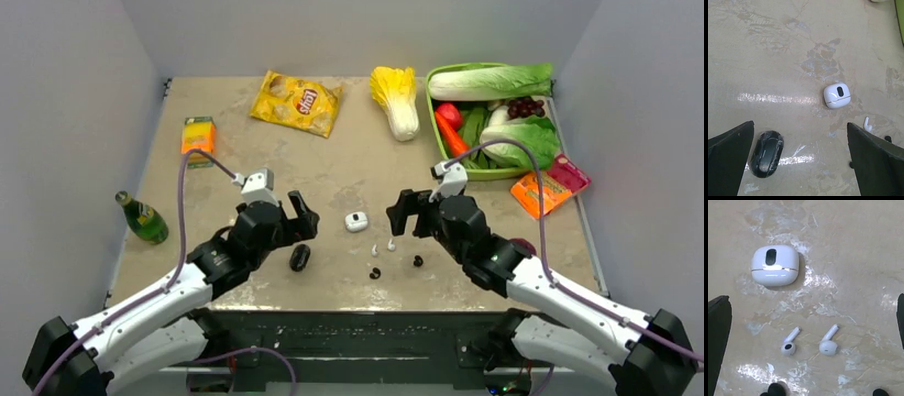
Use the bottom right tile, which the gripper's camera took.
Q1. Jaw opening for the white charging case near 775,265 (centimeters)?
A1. 5.4 cm

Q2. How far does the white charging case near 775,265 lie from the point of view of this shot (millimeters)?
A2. 303 mm

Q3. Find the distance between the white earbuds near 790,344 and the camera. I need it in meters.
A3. 0.289 m

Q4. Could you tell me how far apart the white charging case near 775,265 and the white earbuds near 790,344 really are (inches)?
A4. 3.3 in

